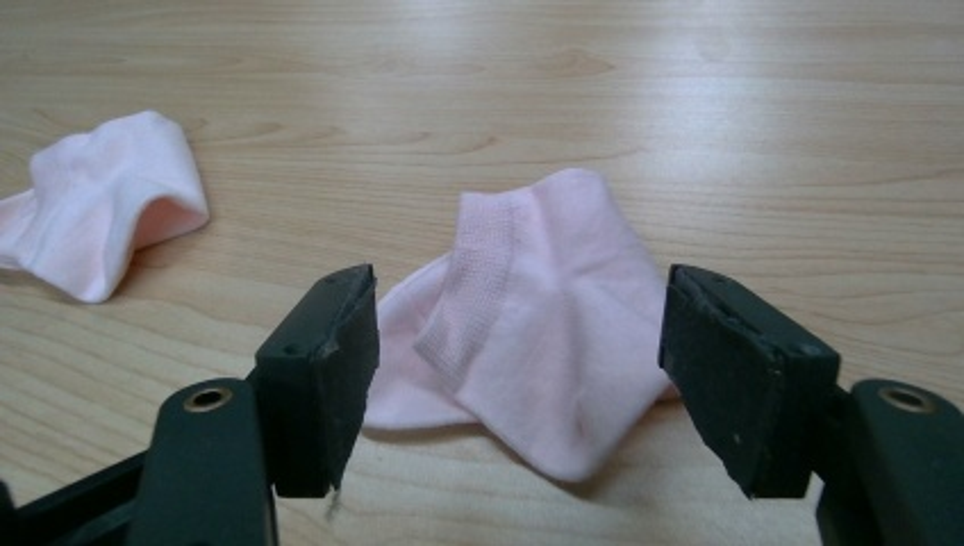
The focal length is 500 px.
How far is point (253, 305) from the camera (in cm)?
18.8
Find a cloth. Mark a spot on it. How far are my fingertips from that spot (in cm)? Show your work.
Where the fingertips would meet: pixel (520, 301), depth: about 11.2 cm
Cloth: pixel (519, 324), depth: about 14.7 cm
Forward = object depth - fingertip depth = 14.7 - 11.2 = 3.5 cm
Right of the fingertips: about 0.3 cm
Down from the fingertips: about 0.9 cm
Distance = sqrt(forward^2 + right^2 + down^2) = sqrt(3.5^2 + 0.3^2 + 0.9^2) = 3.6 cm
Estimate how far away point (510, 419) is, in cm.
13.9
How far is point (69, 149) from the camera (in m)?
0.23
